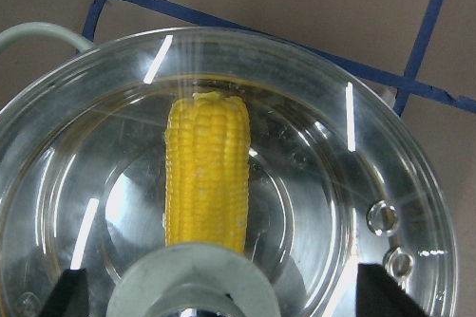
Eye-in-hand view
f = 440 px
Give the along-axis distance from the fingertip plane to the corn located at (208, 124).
3in
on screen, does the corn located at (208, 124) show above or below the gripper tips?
Above
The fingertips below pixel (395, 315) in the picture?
No
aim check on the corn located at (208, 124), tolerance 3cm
No
